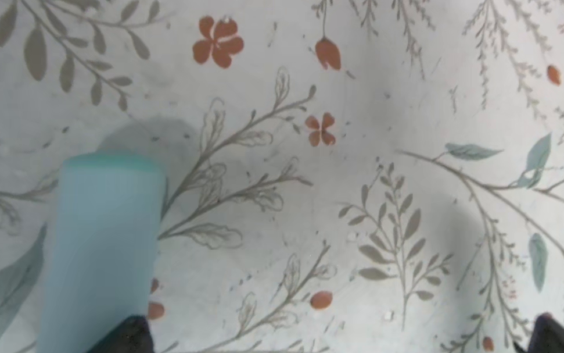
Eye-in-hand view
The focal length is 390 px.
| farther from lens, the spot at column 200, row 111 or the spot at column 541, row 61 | The spot at column 541, row 61 |
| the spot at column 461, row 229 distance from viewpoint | 15 centimeters |
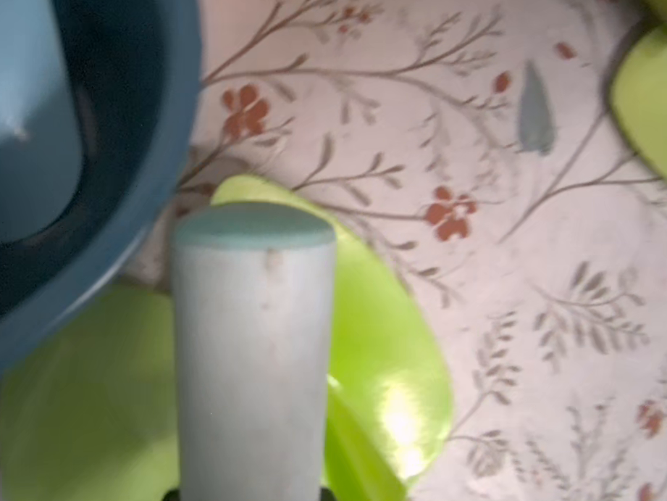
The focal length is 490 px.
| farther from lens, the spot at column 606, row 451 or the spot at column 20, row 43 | The spot at column 606, row 451 |
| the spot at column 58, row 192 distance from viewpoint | 11 centimeters |
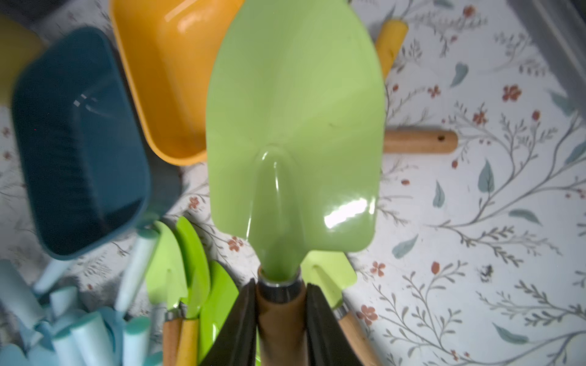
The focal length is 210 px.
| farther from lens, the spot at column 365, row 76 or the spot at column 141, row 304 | The spot at column 141, row 304 |
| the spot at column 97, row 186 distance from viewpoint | 30 centimeters |
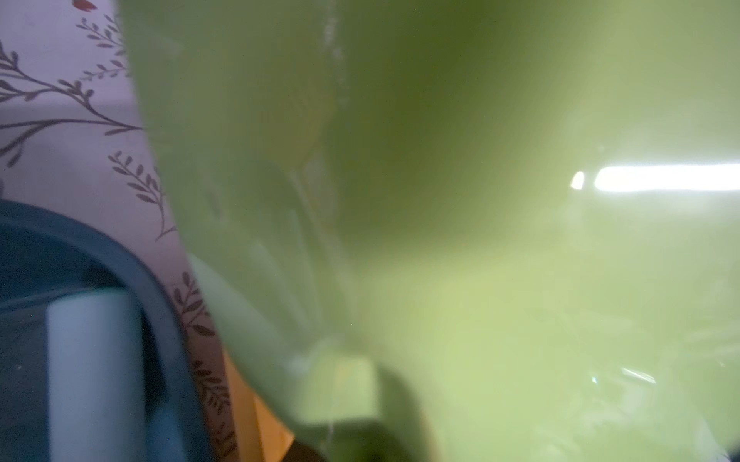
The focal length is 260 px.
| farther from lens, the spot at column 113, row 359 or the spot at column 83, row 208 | The spot at column 83, row 208 |
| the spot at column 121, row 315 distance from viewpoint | 10 centimeters |
